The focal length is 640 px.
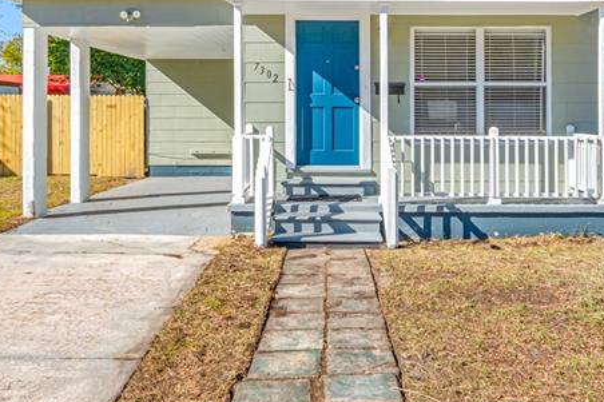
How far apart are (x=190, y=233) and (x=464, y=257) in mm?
2977

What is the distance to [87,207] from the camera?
879 cm

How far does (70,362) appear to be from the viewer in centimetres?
380

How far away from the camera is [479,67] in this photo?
746cm

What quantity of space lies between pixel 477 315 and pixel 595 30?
449 centimetres

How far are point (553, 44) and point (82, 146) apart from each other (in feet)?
21.4

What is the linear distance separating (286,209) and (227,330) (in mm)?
3100

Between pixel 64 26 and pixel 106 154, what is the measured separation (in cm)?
566

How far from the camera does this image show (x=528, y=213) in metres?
6.69

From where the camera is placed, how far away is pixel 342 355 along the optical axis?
3.81m

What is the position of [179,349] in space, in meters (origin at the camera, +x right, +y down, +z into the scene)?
(-0.70, 0.84, 3.96)

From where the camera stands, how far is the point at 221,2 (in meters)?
7.29

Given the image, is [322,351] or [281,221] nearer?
[322,351]

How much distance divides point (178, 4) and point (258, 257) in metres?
3.25

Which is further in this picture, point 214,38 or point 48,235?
point 214,38

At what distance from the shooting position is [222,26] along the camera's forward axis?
7.47m

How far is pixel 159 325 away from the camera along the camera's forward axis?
4.39 m

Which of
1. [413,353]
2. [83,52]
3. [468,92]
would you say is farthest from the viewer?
[83,52]

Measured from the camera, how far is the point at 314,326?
4315mm

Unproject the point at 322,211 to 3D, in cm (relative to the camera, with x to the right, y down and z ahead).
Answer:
(24, 9, 713)

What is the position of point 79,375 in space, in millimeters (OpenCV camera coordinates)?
(-1161, 892, 3616)

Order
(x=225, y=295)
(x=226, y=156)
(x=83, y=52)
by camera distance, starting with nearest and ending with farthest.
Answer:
(x=225, y=295) → (x=83, y=52) → (x=226, y=156)

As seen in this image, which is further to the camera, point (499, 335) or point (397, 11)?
point (397, 11)
